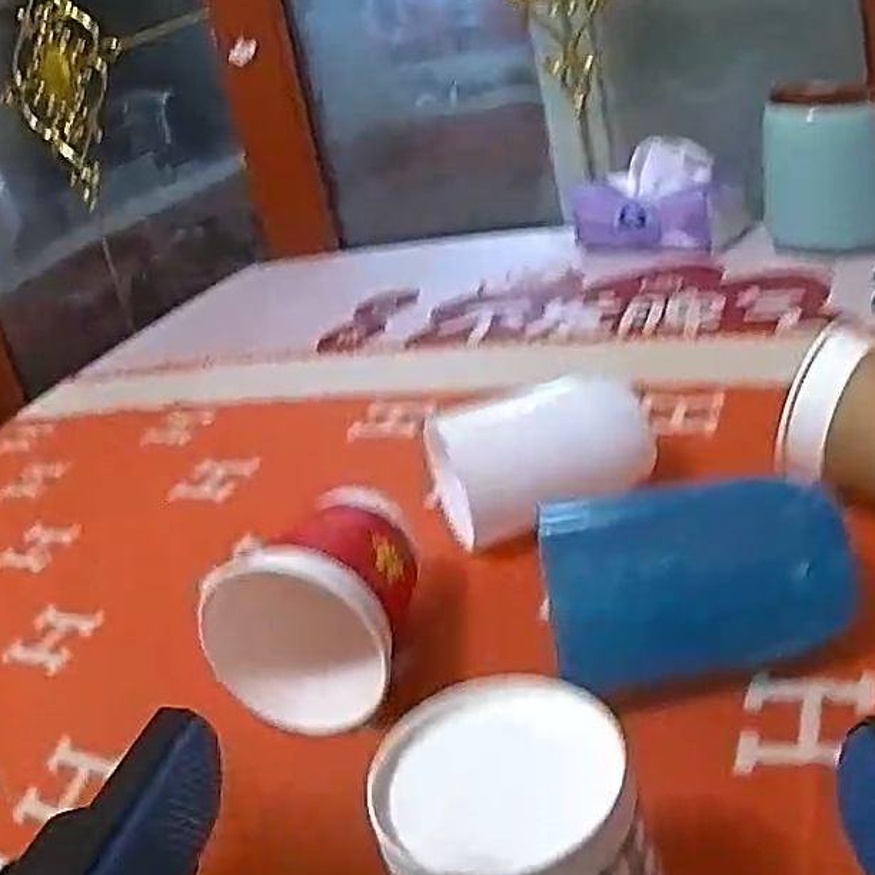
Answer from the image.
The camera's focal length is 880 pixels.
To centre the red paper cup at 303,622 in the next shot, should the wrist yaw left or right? left
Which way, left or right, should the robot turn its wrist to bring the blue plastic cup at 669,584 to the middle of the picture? right
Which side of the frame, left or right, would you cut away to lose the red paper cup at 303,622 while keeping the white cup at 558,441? left
